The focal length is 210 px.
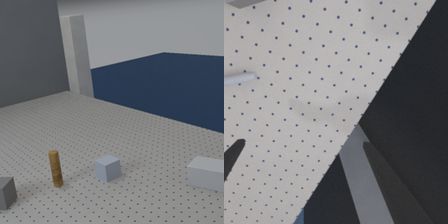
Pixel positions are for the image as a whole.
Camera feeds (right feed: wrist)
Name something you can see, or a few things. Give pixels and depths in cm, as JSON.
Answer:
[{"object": "plug", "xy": [236, 79], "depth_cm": 22.0}]

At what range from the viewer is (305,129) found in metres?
0.26

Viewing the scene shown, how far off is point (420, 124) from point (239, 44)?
449mm

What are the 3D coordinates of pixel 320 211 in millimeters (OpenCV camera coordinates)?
(-61, 372, 795)

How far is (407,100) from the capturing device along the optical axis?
628mm

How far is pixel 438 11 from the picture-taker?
0.70 meters

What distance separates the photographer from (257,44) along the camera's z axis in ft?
0.73

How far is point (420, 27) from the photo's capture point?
2.483ft

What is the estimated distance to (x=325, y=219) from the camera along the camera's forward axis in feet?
2.41

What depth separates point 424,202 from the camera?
1.403 feet

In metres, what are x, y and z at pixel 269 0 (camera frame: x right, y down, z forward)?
(-0.068, -0.113, 0.210)

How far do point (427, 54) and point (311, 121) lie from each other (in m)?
0.51

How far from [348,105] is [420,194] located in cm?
29.0

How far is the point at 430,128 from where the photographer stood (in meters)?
0.50
